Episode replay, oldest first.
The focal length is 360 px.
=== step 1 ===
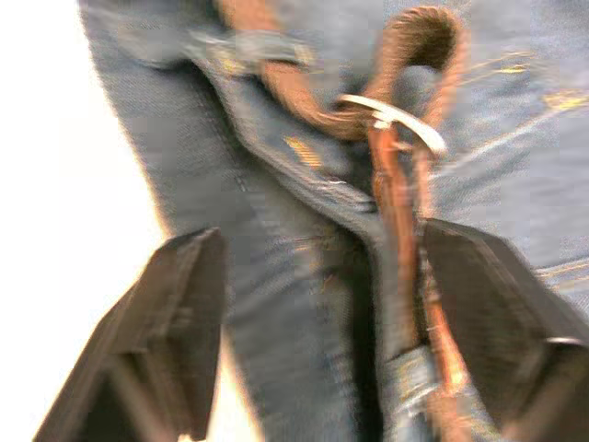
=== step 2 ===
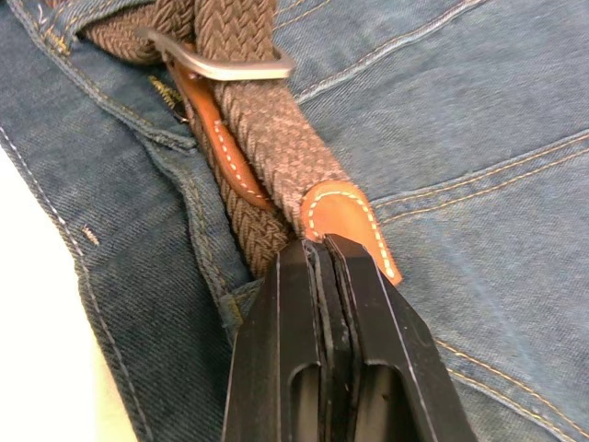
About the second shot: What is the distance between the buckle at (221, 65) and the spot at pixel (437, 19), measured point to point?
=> 4.7 in
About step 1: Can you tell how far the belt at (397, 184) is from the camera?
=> 4.7 in
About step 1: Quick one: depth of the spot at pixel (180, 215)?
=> 5.9 in
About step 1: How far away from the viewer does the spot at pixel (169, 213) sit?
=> 6.0 in
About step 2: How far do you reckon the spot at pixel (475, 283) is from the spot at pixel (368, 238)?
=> 2.3 in
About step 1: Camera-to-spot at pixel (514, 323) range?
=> 2.4 in
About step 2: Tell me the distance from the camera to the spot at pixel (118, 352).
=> 4.3 in
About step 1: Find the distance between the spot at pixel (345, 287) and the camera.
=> 5.4 in
